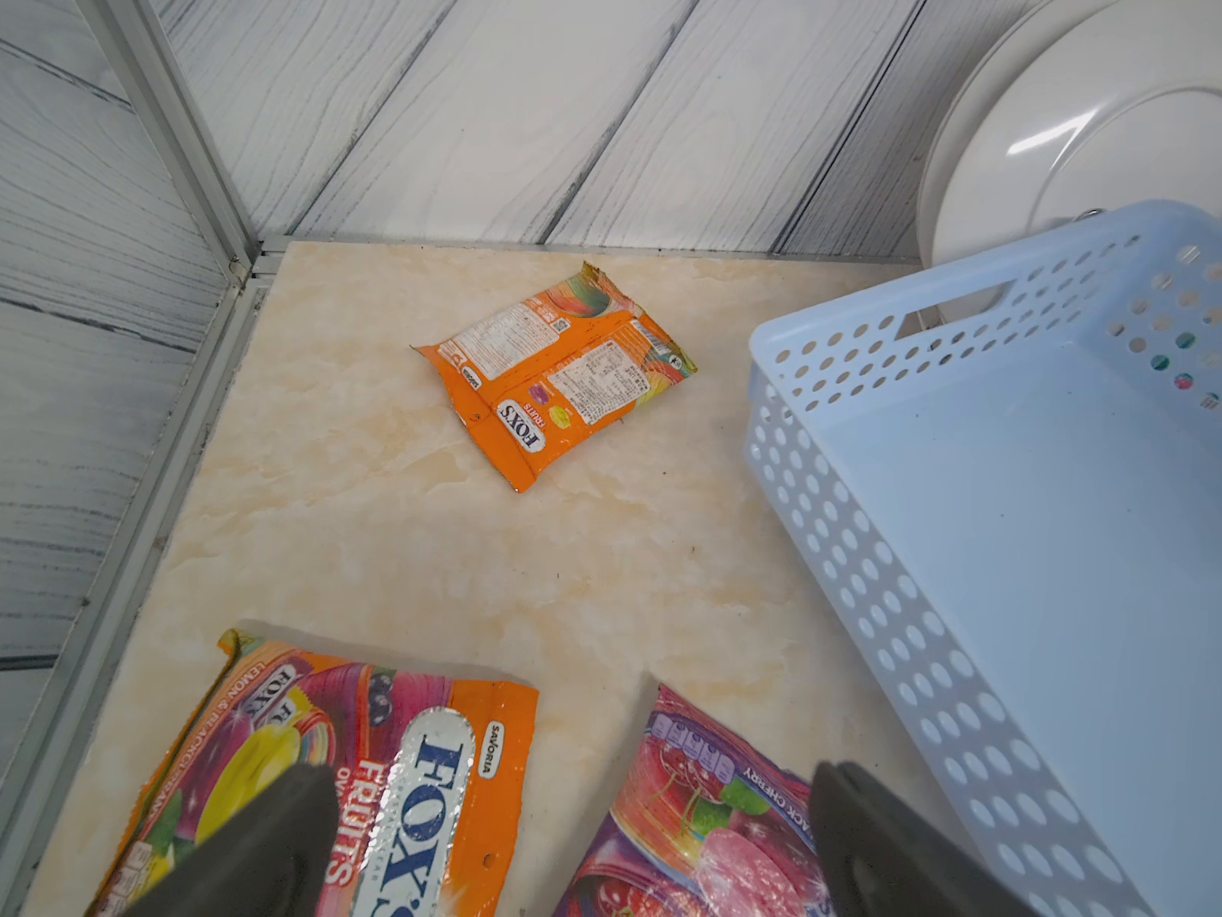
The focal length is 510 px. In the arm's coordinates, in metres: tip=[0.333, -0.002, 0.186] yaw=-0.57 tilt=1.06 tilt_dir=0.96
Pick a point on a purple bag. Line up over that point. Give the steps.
Purple bag: at (702, 834)
Spot straight below the gripper: (533, 822)
Error right in the picture ~ 0.075 m
Error up in the picture ~ -0.006 m
Picture right, in the arm's axes = (cos(yaw), sin(yaw)) = (cos(-0.57), sin(-0.57)) = (0.842, -0.540)
Picture up, in the arm's axes = (-sin(yaw), cos(yaw)) = (0.540, 0.842)
Move = error right * picture right + error up * picture up = 0.075 * (0.842, -0.540) + (-0.006) * (0.540, 0.842) = (0.060, -0.046) m
Goal = tip + move = (0.333, -0.002) + (0.060, -0.046) = (0.393, -0.048) m
Distance to move = sqrt(0.060**2 + (-0.046)**2) = 0.076 m
Lined up before moving (within 0.02 m)? 0.076 >= 0.02, so no
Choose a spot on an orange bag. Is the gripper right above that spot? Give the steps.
Orange bag: at (363, 779)
Spot straight below the gripper: (533, 822)
Error right in the picture ~ -0.075 m
Error up in the picture ~ 0.014 m
Picture right, in the arm's axes = (cos(yaw), sin(yaw)) = (cos(-0.57), sin(-0.57)) = (0.842, -0.540)
Picture up, in the arm's axes = (-sin(yaw), cos(yaw)) = (0.540, 0.842)
Move = error right * picture right + error up * picture up = -0.075 * (0.842, -0.540) + 0.014 * (0.540, 0.842) = (-0.056, 0.052) m
Goal = tip + move = (0.333, -0.002) + (-0.056, 0.052) = (0.277, 0.050) m
Distance to move = sqrt((-0.056)**2 + 0.052**2) = 0.076 m
Lined up (within 0.02 m)? 0.076 >= 0.02, so no
